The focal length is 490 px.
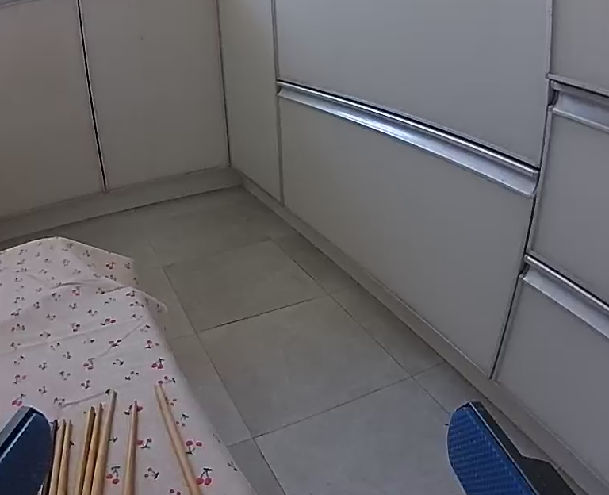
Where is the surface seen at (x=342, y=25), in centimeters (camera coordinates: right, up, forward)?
(7.5, 39.3, 80.6)

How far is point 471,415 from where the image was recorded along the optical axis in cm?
10.2

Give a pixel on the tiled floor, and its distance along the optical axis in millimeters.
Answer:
(299,347), 890 millimeters

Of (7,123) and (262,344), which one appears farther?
(7,123)

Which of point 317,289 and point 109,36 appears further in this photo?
point 109,36

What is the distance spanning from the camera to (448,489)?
60.7 centimetres

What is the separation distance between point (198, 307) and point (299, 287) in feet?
0.732

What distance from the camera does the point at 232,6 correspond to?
1207 mm

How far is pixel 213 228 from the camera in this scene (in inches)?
52.84

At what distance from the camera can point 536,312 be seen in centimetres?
57.5

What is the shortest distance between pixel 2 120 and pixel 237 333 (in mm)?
902

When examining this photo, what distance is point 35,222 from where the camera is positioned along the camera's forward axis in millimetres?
1314

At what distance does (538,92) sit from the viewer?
496mm

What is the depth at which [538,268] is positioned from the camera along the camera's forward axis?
56.0 centimetres

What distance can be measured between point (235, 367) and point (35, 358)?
0.423m

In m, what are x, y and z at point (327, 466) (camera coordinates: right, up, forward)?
(0.039, -0.311, 0.653)

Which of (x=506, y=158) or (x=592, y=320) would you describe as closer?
(x=592, y=320)

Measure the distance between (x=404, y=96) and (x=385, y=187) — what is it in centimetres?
17.0
